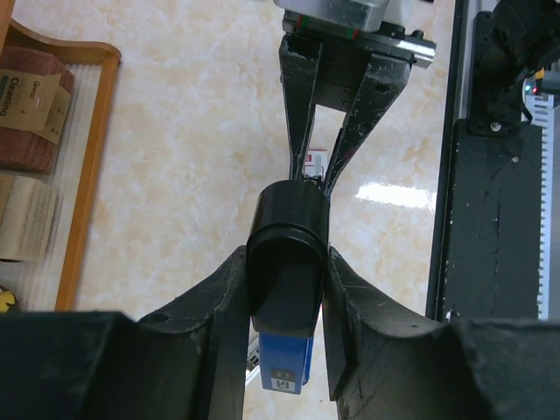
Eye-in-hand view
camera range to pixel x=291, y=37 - 173 millimetres
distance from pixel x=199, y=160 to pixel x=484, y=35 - 454 millimetres
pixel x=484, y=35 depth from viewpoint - 497 millimetres
